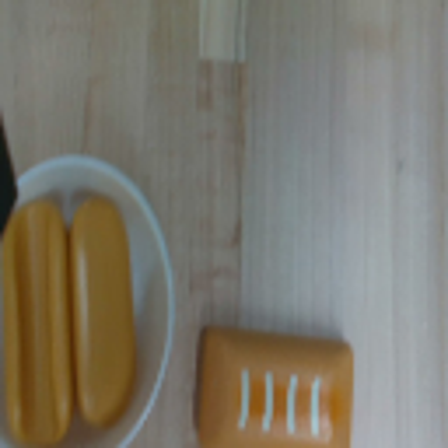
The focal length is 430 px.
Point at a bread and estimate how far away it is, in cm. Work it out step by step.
Pixel: (278, 390)
Opposite edges: (197, 386), (351, 386)
Span in the image = 351 - 197 = 154 px
Actual span ≈ 9.5 cm
Distance = focal length * actual span / span in the image = 430 * 9.5 / 154 = 26.5 cm
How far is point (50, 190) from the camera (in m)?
0.278
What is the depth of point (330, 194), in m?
0.287
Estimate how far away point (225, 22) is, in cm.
29.9
